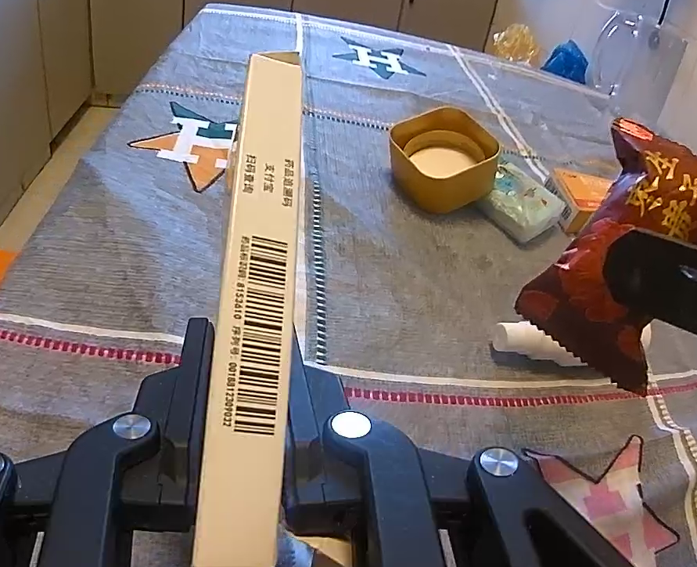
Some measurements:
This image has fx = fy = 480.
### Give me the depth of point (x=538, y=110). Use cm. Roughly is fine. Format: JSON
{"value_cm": 50}

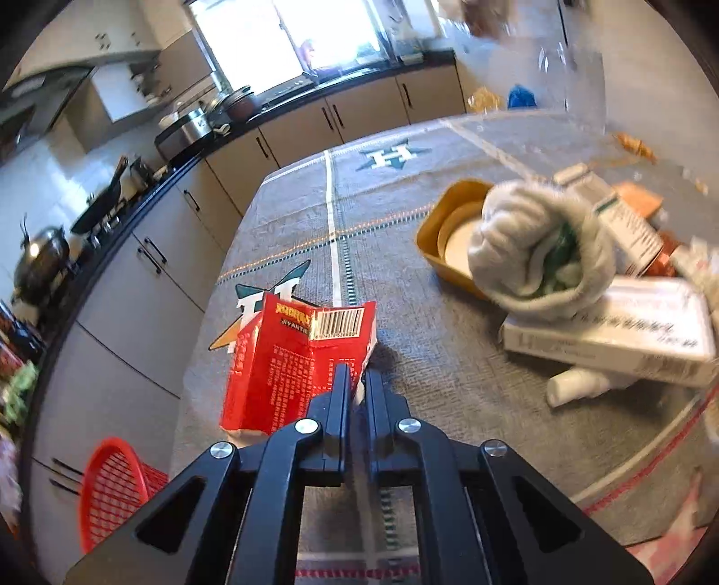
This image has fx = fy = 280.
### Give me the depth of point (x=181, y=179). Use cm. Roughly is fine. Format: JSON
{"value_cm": 101}

